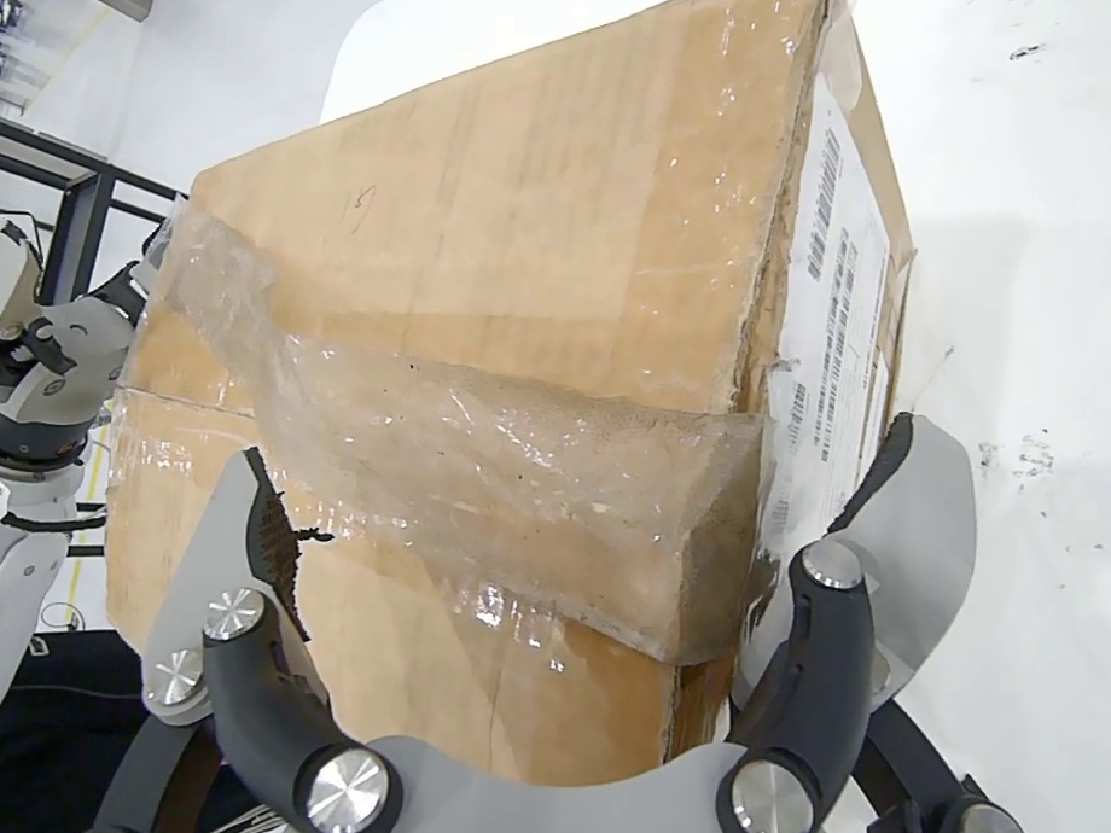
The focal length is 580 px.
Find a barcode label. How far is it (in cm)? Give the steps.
Pixel: (831, 149)
Edges: (814, 279), (835, 134)
Apparent size = √((835 - 814)² + (279 - 134)²) = 147 px
Actual size ≈ 3.3 cm
Distance = focal length · actual size / apparent size = 580 · 3.3 / 147 = 13.0 cm
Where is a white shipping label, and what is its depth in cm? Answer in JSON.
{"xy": [825, 379], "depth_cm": 13.8}
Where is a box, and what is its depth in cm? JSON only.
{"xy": [502, 316], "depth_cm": 14.8}
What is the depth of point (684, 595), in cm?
10.7
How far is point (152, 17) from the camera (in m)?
3.42
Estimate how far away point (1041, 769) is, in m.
0.19
